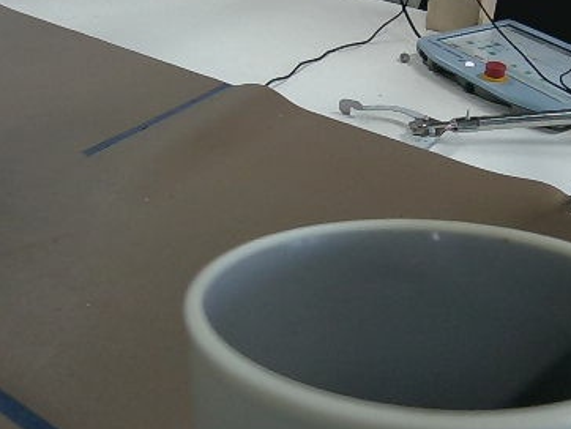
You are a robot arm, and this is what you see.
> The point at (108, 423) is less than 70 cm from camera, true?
yes
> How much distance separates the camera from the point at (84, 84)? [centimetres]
74.3 cm
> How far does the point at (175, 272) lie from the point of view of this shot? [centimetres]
49.8 cm
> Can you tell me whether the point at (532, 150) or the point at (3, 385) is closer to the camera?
the point at (3, 385)
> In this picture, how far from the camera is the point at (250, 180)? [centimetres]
60.1 cm
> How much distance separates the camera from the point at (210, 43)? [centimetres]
112.5 cm
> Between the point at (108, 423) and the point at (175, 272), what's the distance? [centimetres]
12.7 cm
